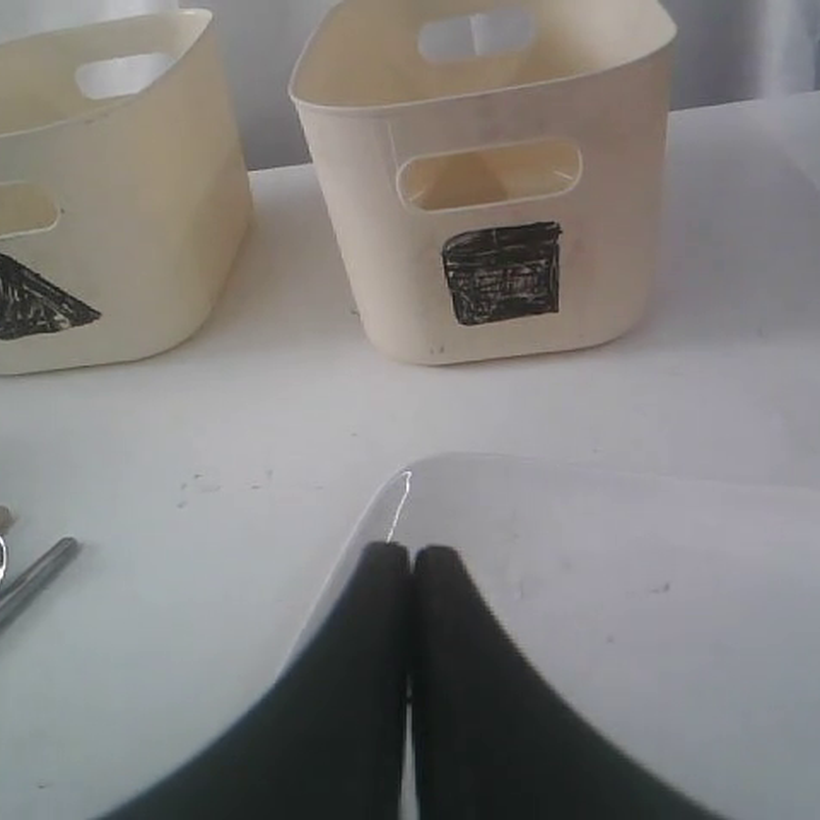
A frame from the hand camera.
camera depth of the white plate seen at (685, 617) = 314 mm
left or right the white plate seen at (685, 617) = Right
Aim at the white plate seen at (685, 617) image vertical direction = Down
